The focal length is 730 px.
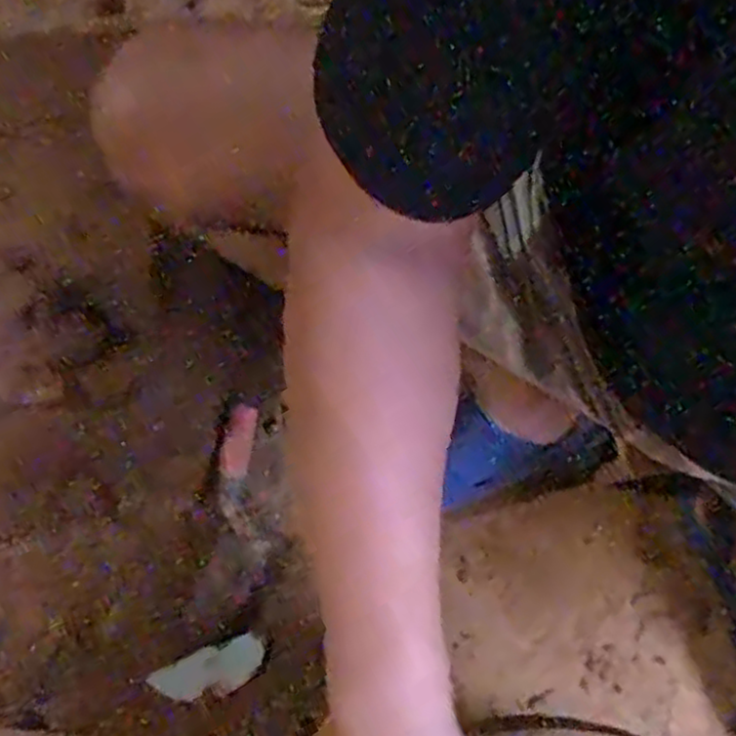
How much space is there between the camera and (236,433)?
2.370 ft

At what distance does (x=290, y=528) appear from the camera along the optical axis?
73.0 centimetres

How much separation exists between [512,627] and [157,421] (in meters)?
0.405

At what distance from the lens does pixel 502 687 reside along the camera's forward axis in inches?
27.44

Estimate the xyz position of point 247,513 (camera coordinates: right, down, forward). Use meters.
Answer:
(-0.121, 0.147, 0.729)

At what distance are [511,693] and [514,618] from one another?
68mm

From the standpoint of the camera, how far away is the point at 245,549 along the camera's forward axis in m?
0.727

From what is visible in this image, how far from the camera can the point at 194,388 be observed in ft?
2.293

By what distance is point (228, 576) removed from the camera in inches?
28.49

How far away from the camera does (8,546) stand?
69.4 cm

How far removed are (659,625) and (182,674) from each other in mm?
467

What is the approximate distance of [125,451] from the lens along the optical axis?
0.711 meters

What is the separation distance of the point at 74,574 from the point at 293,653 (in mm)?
226

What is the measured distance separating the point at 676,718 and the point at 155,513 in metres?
0.533

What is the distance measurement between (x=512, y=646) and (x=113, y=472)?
16.76 inches

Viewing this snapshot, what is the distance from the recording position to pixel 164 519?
2.360 ft

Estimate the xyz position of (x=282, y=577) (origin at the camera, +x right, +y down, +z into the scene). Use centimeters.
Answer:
(-8.6, 21.0, 72.9)

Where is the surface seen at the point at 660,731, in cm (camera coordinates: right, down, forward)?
(27.3, 33.9, 67.8)
